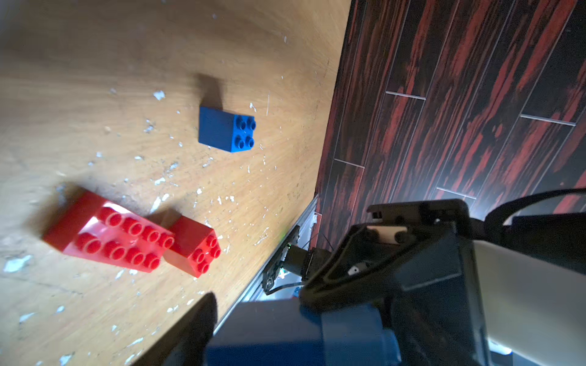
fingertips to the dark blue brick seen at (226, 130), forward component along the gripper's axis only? 12.3 cm
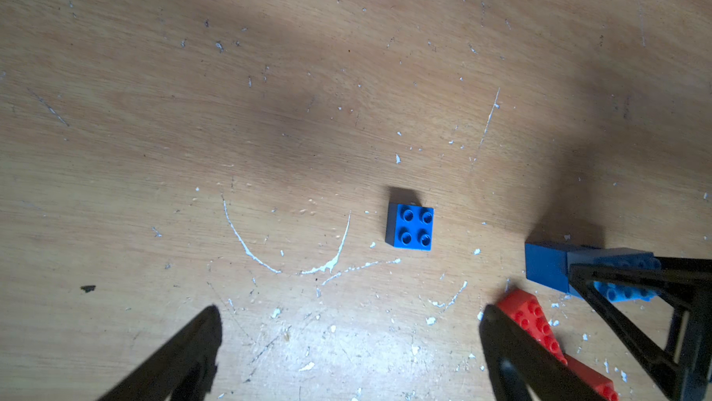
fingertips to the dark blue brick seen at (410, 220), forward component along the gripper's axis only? 10.7 cm
